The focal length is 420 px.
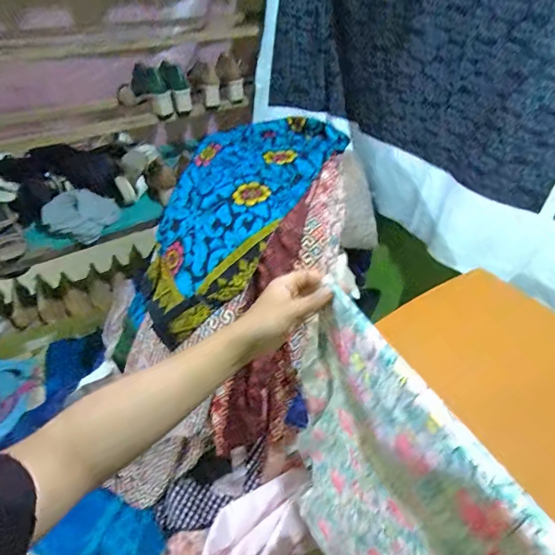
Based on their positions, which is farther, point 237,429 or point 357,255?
point 357,255

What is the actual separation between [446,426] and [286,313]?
0.187m

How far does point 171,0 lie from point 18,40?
46.8 cm

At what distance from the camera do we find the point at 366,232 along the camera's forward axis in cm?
119.5

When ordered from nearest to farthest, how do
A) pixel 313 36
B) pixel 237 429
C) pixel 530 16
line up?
1. pixel 530 16
2. pixel 237 429
3. pixel 313 36

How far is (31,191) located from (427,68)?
1156 mm

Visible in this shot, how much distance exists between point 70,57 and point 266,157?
0.607 meters

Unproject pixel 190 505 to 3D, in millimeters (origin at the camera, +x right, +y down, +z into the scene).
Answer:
(-246, 639, 1182)

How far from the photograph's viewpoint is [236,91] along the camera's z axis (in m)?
1.350

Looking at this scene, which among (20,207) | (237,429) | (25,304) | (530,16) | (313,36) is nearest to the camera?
(530,16)

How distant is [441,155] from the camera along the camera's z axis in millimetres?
1180

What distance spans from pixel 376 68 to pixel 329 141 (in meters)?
0.277

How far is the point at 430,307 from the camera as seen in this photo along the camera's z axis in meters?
0.947

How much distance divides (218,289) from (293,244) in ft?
0.661

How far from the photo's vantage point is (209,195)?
1018 mm

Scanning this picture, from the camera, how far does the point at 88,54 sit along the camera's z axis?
1.169m

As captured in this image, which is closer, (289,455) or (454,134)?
(454,134)

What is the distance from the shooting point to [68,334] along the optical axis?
66.16 inches

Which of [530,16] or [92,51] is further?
[92,51]

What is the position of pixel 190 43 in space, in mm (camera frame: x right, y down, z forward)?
(-289, -778, 1399)

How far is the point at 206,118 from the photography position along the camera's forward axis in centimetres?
150.5

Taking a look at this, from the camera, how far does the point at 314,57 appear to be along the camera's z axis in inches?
54.30

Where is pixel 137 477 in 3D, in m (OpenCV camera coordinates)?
(-0.400, 0.570, 1.203)
